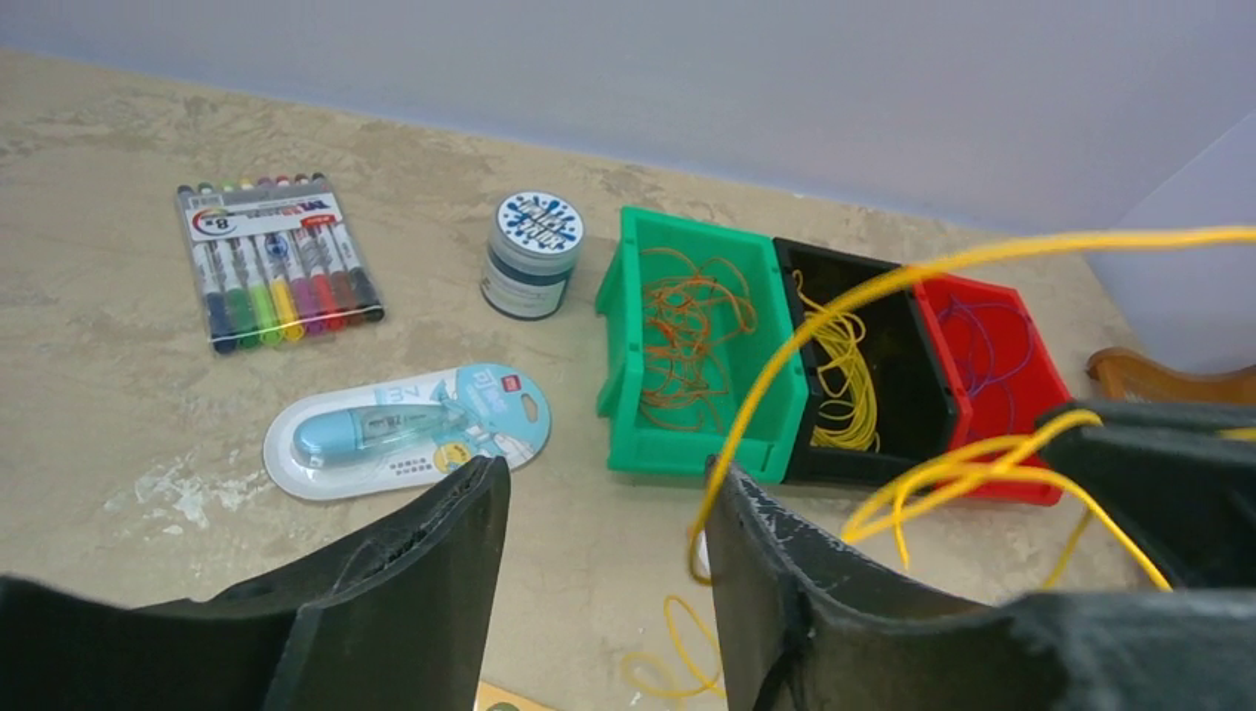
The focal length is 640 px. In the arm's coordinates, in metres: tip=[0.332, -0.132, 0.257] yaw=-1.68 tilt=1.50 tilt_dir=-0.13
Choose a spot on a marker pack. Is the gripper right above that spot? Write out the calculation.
Marker pack: pixel (285, 285)
Going straight down, the gripper lands at: (484, 684)
Error right in the image: about -0.163 m
Error up in the image: about 0.223 m
Image right, in the arm's axes = (cos(yaw), sin(yaw)) = (cos(-1.68), sin(-1.68)) = (-0.109, -0.994)
Image up, in the arm's axes = (-sin(yaw), cos(yaw)) = (0.994, -0.109)
Move = error right * image right + error up * image up = -0.163 * (-0.109, -0.994) + 0.223 * (0.994, -0.109) = (0.239, 0.138) m
Target = tip + move = (0.332, -0.132) + (0.239, 0.138) = (0.571, 0.006) m
Distance to move = sqrt(0.239^2 + 0.138^2) = 0.276 m
Lined up (within 0.02 m)? 0.276 >= 0.02, so no
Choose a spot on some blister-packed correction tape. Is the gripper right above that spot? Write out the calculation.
Blister-packed correction tape: pixel (372, 437)
Going straight down, the gripper lands at: (484, 684)
Error right in the image: about -0.084 m
Error up in the image: about 0.122 m
Image right, in the arm's axes = (cos(yaw), sin(yaw)) = (cos(-1.68), sin(-1.68)) = (-0.109, -0.994)
Image up, in the arm's axes = (-sin(yaw), cos(yaw)) = (0.994, -0.109)
Move = error right * image right + error up * image up = -0.084 * (-0.109, -0.994) + 0.122 * (0.994, -0.109) = (0.130, 0.070) m
Target = tip + move = (0.332, -0.132) + (0.130, 0.070) = (0.462, -0.062) m
Distance to move = sqrt(0.130^2 + 0.070^2) = 0.148 m
Lined up (within 0.02 m)? 0.148 >= 0.02, so no
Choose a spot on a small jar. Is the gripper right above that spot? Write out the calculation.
Small jar: pixel (538, 225)
Going straight down, the gripper lands at: (484, 684)
Error right in the image: about -0.011 m, ignoring height (the point only appears right of the landing spot because of the viewpoint)
Error up in the image: about 0.267 m
Image right, in the arm's axes = (cos(yaw), sin(yaw)) = (cos(-1.68), sin(-1.68)) = (-0.109, -0.994)
Image up, in the arm's axes = (-sin(yaw), cos(yaw)) = (0.994, -0.109)
Move = error right * image right + error up * image up = -0.011 * (-0.109, -0.994) + 0.267 * (0.994, -0.109) = (0.267, -0.018) m
Target = tip + move = (0.332, -0.132) + (0.267, -0.018) = (0.599, -0.150) m
Distance to move = sqrt(0.267^2 + (-0.018)^2) = 0.268 m
Lined up (within 0.02 m)? 0.268 >= 0.02, so no
